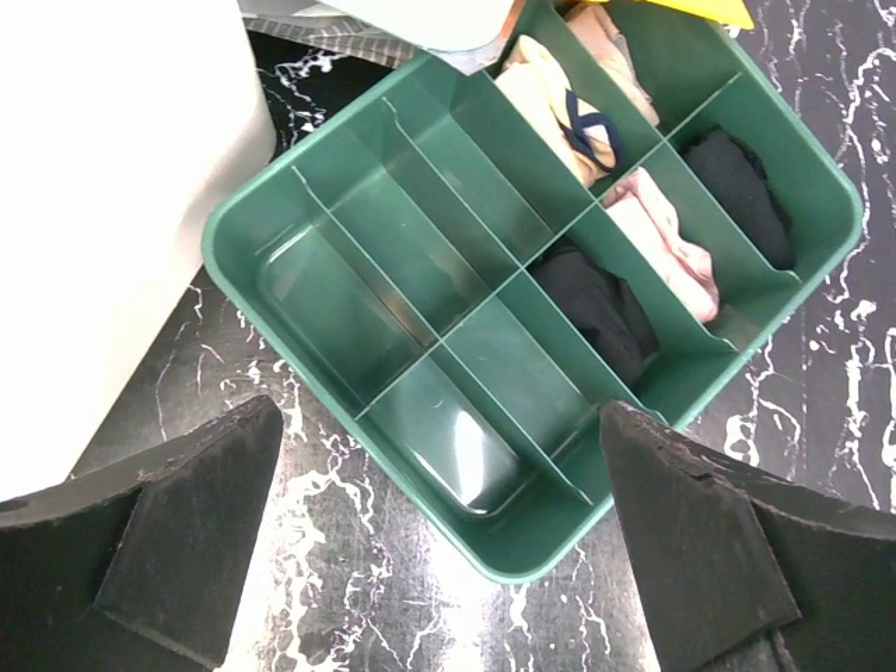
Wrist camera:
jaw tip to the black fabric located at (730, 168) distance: 26.7 centimeters
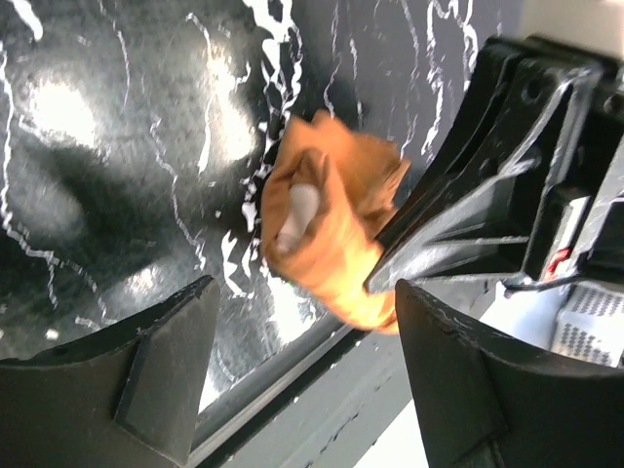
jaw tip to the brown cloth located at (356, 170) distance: 8.0 centimeters
